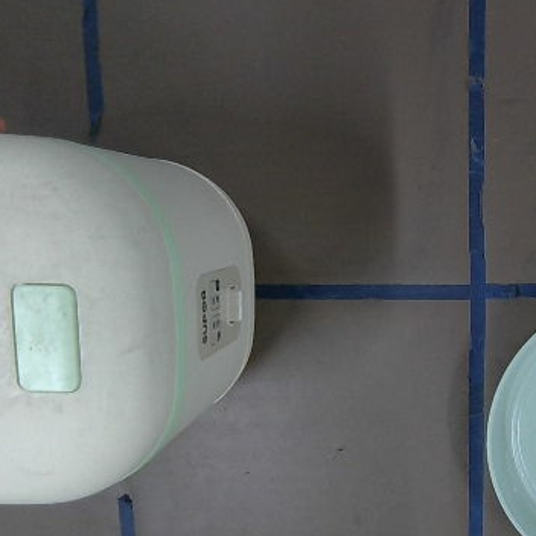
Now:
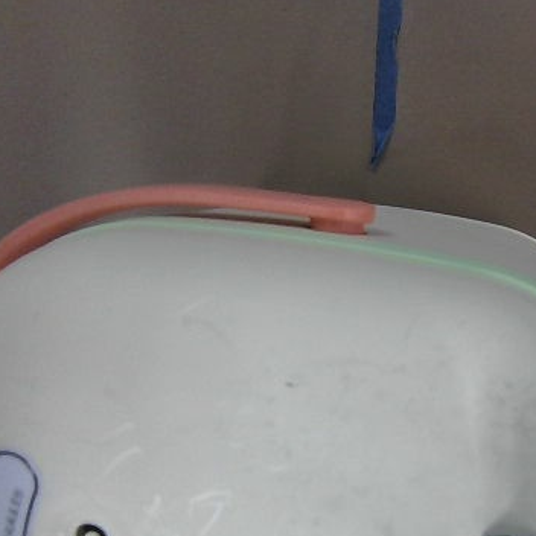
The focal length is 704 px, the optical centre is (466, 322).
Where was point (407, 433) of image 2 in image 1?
out of view
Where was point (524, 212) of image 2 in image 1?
[201, 161]
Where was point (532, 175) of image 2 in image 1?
[202, 134]
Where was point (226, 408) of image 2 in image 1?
out of view
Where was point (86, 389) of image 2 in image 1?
out of view
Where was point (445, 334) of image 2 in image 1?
out of view
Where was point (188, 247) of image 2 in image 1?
out of view
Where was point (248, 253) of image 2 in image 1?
out of view
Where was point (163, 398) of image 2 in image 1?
out of view
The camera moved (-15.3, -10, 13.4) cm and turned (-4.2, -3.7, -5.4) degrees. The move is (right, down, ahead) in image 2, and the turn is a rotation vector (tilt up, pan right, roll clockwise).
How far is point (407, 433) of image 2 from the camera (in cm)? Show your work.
Same point in image 1: out of view, so can't triangulate
Depth by eye ~ 14.7 cm
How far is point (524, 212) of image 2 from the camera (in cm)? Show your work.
Same point in image 1: (201, 161)
Lens distortion: small
Corrected for the turn = (201, 161) rotated by (4.2, 3.7, 5.4) degrees = (265, 87)
Shift in x = 265 - 524 = -259 px
Pixels from centre = 265 - 466 = -201 px
Depth = (focal length * move right - pixels from centre * move ahead) / shift = (704 * (-15.3) - (-201) * 13.4) / (-259) = (-10771.2 - (-2693.4)) / (-259) = -8077.8 / (-259) = 31.2 cm
